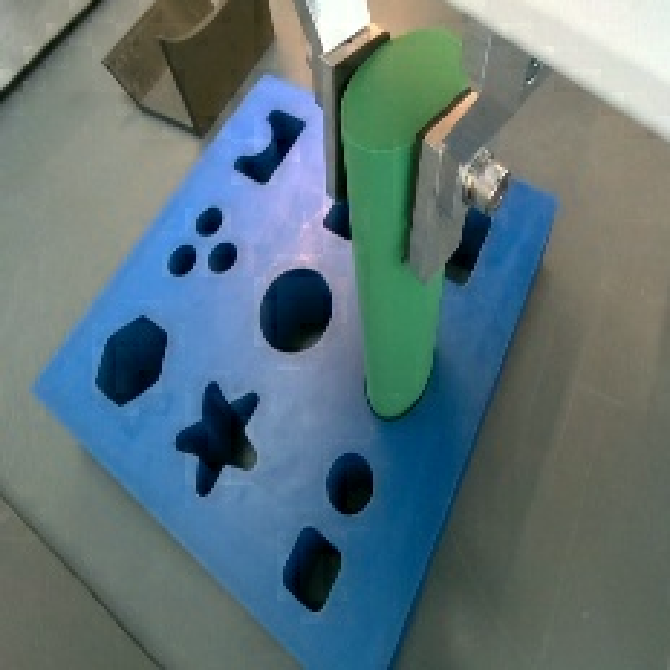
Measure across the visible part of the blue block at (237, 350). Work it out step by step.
True span ≈ 23.3 cm
Endpoints: (101, 293), (471, 448)
Span in pixels = √((471 − 101)² + (448 − 293)²) = 401 px
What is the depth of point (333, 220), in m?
0.297
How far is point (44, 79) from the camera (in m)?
0.474
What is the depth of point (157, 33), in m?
0.438
